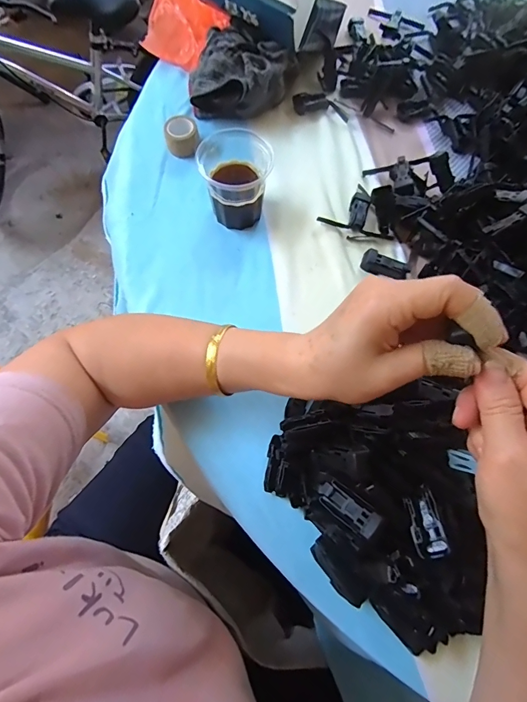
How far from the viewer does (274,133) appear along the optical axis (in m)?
0.473

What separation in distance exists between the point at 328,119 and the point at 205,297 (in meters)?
0.293

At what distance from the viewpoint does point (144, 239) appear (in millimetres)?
404

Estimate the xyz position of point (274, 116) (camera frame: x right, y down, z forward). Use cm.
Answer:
(1.4, -29.1, 48.3)

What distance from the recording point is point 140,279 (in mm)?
389

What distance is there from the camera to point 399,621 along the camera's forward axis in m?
0.270

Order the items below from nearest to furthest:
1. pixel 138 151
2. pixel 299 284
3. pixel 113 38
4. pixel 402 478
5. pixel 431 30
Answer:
pixel 402 478 → pixel 299 284 → pixel 138 151 → pixel 431 30 → pixel 113 38

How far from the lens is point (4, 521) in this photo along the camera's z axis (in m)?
0.204

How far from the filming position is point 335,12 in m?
0.504

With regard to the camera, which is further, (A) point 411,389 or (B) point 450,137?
(B) point 450,137

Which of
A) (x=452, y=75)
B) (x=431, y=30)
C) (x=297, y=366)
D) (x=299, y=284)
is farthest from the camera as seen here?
(x=431, y=30)

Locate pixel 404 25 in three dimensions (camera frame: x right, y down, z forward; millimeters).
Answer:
(206, -477, 570)

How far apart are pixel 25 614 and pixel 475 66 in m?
0.719

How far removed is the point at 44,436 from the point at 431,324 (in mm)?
243

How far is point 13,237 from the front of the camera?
1.445m

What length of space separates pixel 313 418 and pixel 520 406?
0.145 m

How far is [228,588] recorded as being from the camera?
0.625 m

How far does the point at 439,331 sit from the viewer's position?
0.218 metres

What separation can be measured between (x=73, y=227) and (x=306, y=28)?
134.4cm

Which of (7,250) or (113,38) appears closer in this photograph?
(113,38)

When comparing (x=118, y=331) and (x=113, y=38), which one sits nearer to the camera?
(x=118, y=331)

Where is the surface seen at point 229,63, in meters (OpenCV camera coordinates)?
(-0.039, -0.337, 0.455)

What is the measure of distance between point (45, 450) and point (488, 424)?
0.259m
